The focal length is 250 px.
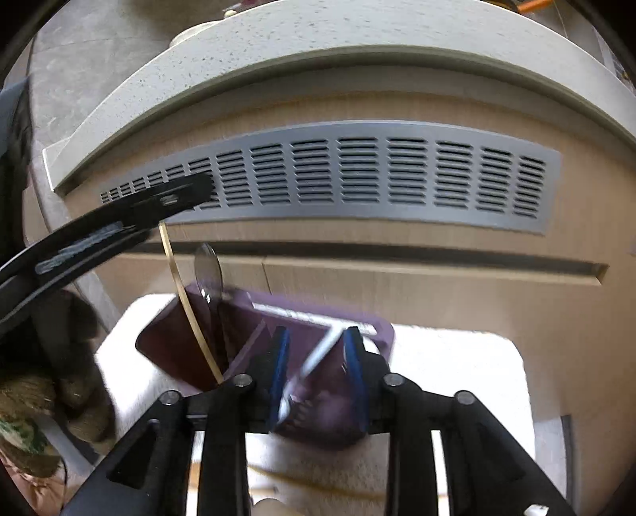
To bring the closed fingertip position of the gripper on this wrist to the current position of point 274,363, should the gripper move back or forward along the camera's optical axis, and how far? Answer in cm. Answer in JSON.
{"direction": "back", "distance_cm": 3.3}

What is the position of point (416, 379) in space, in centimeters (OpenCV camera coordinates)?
(9.6, 10.6, 20.5)

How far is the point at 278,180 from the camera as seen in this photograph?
194mm

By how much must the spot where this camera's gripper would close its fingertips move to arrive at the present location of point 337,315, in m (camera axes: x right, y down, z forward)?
(0.013, -0.006, 0.028)

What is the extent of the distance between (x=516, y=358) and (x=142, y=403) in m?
0.43

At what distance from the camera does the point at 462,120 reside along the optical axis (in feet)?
0.42

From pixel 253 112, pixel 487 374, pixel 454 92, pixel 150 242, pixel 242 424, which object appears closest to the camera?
pixel 242 424

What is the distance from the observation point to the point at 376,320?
151 millimetres

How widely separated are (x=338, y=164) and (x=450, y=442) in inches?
7.14

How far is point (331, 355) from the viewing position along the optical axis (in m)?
0.15

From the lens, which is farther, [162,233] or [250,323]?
[162,233]

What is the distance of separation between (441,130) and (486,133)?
37 mm

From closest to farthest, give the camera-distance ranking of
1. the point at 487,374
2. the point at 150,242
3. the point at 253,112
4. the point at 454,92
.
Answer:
the point at 454,92 → the point at 253,112 → the point at 487,374 → the point at 150,242

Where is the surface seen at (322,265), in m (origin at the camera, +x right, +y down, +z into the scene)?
(0.006, -0.003, 0.237)

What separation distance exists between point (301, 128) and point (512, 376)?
0.31 metres

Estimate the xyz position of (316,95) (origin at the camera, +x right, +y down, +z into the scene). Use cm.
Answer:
(0.0, -12.6, 14.5)

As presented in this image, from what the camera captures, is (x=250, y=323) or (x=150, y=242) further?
(x=150, y=242)

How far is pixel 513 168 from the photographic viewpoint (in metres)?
0.13

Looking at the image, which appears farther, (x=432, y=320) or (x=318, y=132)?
(x=432, y=320)

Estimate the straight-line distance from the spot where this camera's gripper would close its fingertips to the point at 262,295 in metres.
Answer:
0.07

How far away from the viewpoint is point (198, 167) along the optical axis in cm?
20.0

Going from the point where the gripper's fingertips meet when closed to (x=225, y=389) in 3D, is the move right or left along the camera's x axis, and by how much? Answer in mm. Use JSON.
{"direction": "left", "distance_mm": 34}

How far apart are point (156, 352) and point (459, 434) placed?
20.9 centimetres

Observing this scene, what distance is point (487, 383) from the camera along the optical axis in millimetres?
181

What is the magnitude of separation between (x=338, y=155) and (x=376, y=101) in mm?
51

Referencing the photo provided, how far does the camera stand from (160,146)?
0.19m

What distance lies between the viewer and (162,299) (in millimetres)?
333
